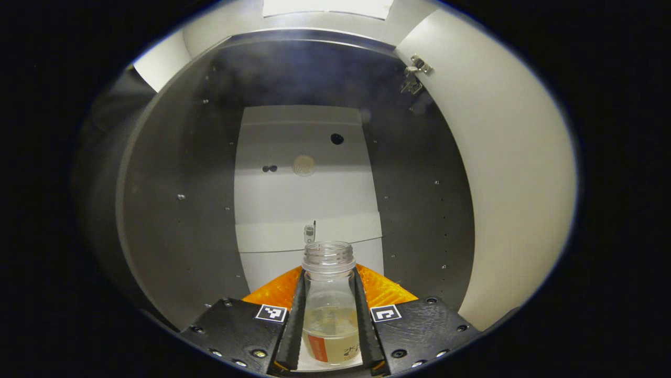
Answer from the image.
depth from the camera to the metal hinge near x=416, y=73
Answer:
20.3 centimeters
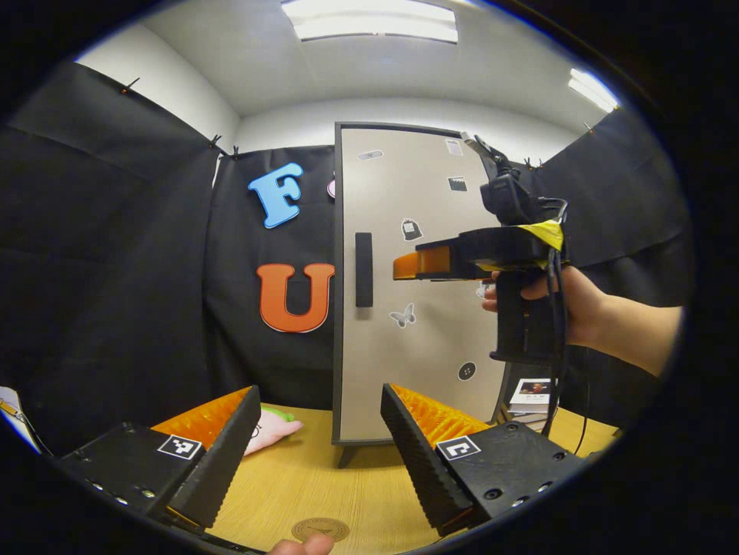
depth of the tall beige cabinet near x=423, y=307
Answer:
46.7 centimeters
